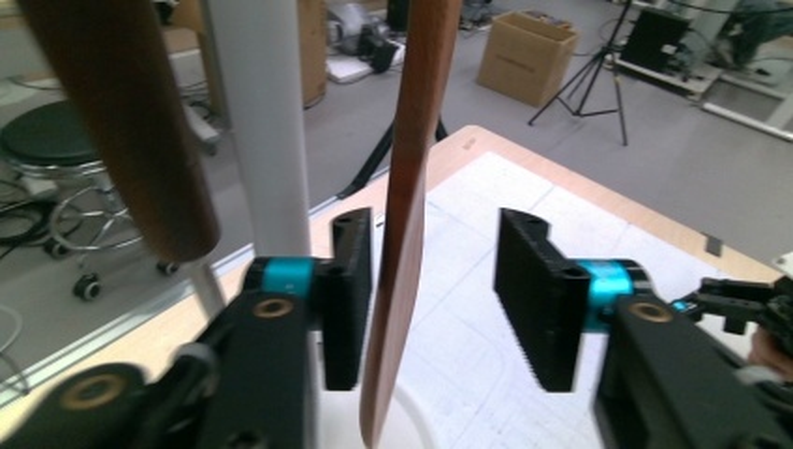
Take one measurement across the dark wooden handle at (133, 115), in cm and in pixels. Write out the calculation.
Real size ≈ 1.7 cm
Endpoints: (92, 138), (178, 92)
Apparent size = sqrt((178 - 92)^2 + (138 - 92)^2) = 98 px
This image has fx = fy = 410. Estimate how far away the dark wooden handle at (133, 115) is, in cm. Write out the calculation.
Depth = focal length * real size / apparent size = 410 * 1.7 / 98 = 7.1 cm
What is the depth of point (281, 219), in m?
0.13
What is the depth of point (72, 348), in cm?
101.5
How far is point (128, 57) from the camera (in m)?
0.07
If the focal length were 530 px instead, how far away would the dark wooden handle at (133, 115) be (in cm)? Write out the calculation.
Depth = focal length * real size / apparent size = 530 * 1.7 / 98 = 9.2 cm
